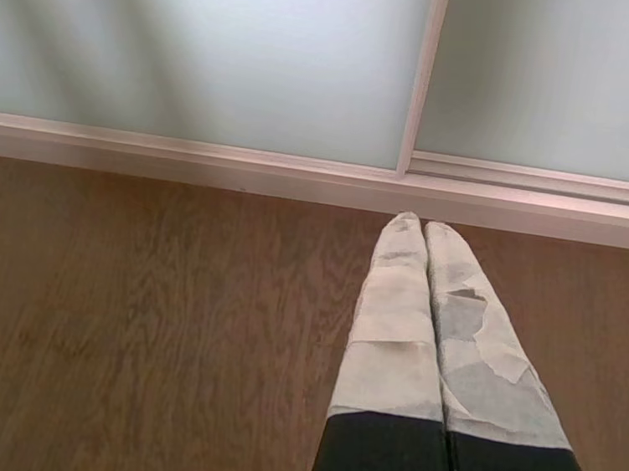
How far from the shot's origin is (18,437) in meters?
0.699

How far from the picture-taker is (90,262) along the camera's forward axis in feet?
2.672

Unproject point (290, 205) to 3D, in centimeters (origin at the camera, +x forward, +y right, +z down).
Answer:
(85.8, -3.4, -4.6)

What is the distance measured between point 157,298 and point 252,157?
24.2 centimetres

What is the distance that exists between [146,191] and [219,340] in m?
0.272

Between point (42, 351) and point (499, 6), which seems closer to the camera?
point (499, 6)

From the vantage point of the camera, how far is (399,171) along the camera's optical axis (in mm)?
773

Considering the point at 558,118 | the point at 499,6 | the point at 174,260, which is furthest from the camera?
the point at 174,260

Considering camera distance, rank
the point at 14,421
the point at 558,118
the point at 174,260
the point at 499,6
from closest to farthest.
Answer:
the point at 499,6 < the point at 558,118 < the point at 14,421 < the point at 174,260

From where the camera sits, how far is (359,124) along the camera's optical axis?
2.332 ft

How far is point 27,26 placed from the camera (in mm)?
669

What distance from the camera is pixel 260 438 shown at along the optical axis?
69.2cm

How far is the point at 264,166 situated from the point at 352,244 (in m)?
0.174

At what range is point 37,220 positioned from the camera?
849 millimetres

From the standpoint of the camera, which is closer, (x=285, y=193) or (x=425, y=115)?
(x=425, y=115)

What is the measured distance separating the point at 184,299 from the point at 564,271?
57.4cm

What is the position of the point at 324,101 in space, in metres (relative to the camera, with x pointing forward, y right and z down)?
(0.687, 0.016, -0.166)

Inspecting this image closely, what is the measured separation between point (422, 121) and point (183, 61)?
295 millimetres

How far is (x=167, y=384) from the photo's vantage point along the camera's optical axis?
72.7cm

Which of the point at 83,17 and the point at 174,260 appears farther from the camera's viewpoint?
the point at 174,260

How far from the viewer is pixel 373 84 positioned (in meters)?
0.648

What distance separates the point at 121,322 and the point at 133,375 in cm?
7.8

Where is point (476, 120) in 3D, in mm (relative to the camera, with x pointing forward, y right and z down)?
(655, 200, -141)
